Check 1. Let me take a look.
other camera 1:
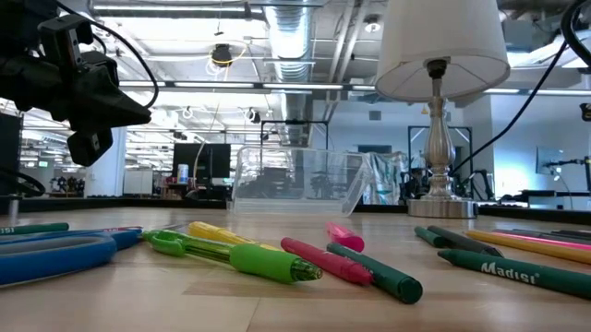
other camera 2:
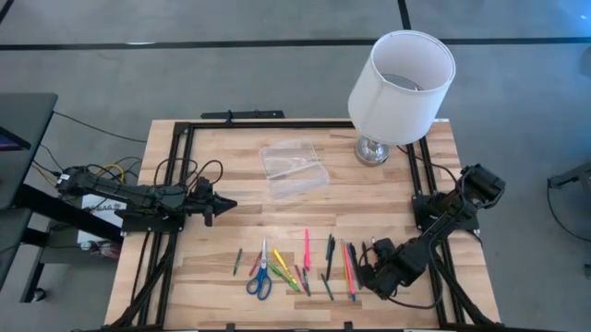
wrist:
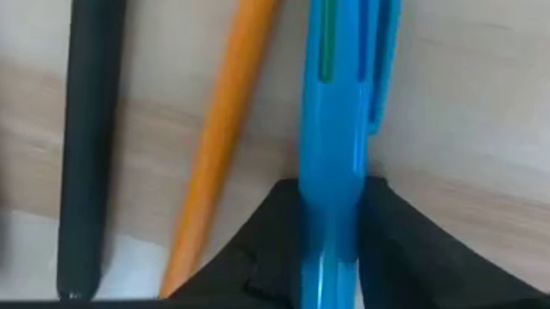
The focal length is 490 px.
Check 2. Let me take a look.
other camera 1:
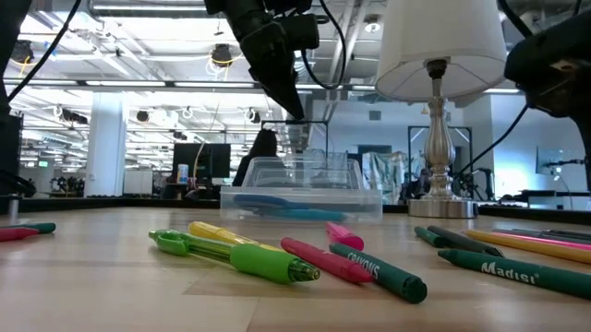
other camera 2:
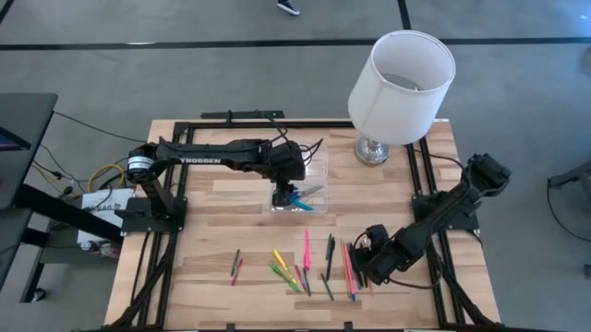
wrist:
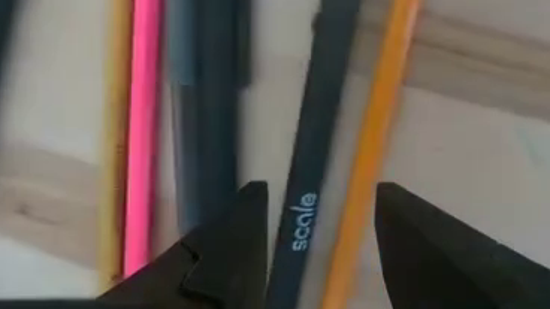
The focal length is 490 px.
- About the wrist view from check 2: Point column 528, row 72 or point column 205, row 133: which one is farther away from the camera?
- Point column 205, row 133
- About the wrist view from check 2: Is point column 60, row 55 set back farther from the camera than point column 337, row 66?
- Yes
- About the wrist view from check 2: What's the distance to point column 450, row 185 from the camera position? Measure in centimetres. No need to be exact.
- 13 cm
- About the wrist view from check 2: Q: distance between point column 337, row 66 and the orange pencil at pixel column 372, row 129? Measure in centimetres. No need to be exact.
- 2 cm
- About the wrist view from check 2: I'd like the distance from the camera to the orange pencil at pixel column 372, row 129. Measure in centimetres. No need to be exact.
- 13 cm
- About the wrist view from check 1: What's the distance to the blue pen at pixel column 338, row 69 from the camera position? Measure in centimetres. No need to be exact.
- 8 cm
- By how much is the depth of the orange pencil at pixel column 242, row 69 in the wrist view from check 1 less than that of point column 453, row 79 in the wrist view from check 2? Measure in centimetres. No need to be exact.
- 4 cm
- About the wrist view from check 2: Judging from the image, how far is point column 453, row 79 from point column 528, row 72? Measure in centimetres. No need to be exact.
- 2 cm
